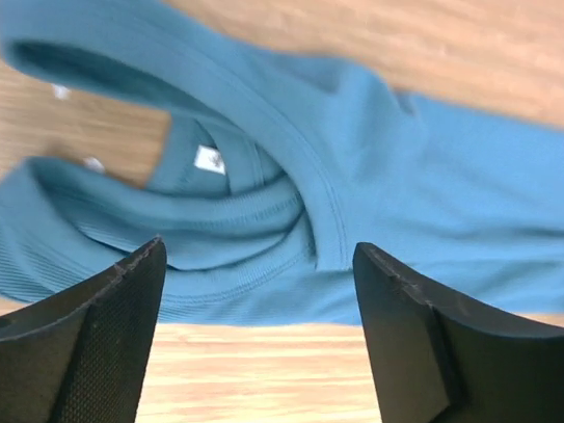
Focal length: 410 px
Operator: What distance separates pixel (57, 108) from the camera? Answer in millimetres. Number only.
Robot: 190
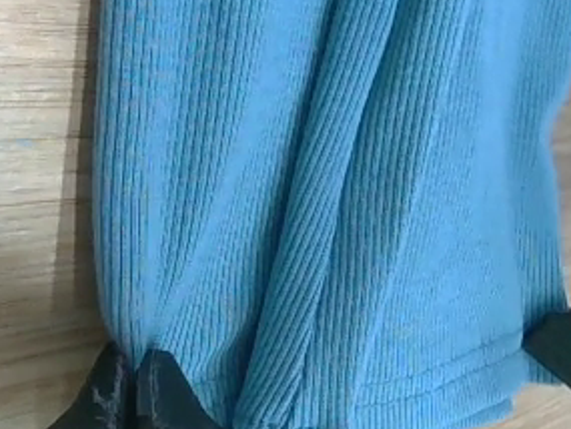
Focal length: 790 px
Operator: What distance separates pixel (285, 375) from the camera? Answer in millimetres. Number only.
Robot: 161
